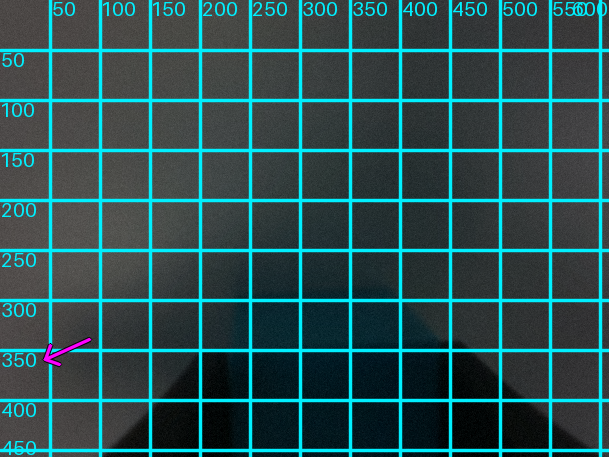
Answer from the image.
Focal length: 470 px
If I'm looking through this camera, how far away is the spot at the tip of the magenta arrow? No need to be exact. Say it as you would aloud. fifteen centimetres
